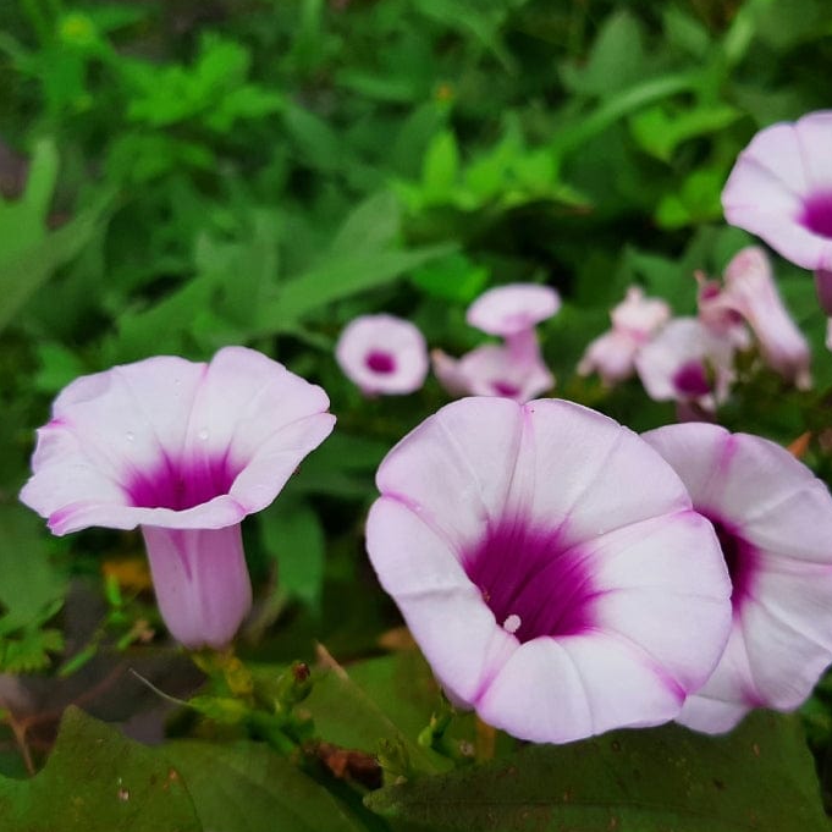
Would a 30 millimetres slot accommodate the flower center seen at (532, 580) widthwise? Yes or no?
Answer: Yes
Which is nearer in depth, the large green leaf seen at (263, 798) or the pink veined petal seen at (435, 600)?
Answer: The pink veined petal
